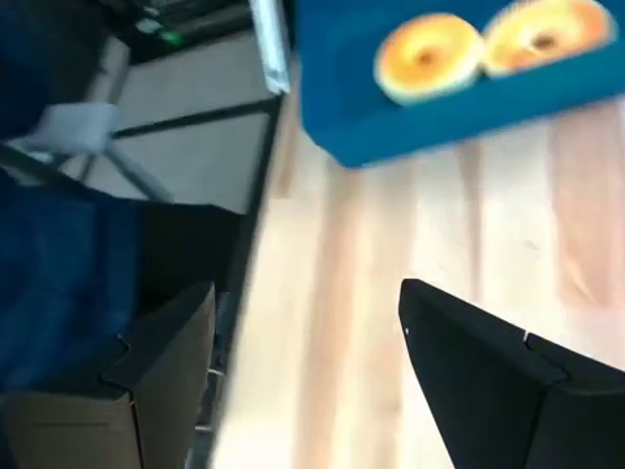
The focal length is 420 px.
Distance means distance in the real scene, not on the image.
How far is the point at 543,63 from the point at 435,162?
0.330 feet

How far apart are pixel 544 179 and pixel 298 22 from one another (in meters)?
0.236

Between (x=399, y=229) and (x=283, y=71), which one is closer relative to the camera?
(x=399, y=229)

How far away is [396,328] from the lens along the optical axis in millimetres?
305

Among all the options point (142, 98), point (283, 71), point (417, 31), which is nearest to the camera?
point (417, 31)

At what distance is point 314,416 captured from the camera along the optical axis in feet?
0.998

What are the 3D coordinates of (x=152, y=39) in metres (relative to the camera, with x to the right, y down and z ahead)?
(-0.223, -0.273, 0.574)

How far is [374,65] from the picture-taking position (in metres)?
0.415

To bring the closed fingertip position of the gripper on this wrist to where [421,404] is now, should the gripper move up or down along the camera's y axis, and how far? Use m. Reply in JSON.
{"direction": "down", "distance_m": 0.092}

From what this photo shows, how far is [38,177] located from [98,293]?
0.251m

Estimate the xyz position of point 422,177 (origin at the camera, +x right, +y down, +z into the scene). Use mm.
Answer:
(87, -45, 345)

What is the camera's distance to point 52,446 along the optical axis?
0.038 meters

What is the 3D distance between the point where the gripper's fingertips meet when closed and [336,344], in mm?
219

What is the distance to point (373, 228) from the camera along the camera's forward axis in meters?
0.346

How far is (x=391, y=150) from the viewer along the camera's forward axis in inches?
13.71

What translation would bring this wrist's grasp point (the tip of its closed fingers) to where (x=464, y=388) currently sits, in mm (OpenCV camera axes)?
(27, 10, -29)

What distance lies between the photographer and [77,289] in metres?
0.668

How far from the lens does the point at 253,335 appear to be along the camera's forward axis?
351 millimetres

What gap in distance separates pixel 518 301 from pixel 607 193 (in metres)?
0.090

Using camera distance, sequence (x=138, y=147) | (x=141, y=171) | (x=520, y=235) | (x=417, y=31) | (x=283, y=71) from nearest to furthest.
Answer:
1. (x=520, y=235)
2. (x=417, y=31)
3. (x=283, y=71)
4. (x=141, y=171)
5. (x=138, y=147)

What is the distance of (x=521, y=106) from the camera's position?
307 millimetres

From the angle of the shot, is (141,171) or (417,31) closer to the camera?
(417,31)

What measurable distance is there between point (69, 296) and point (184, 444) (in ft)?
2.258

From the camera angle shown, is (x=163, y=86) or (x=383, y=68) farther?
(x=163, y=86)

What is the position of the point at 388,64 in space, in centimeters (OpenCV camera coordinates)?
(6.3, -14.3, 36.2)

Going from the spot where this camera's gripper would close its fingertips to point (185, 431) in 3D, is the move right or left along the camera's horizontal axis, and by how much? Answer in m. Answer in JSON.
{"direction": "left", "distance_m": 0.026}

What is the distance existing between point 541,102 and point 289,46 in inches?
10.43
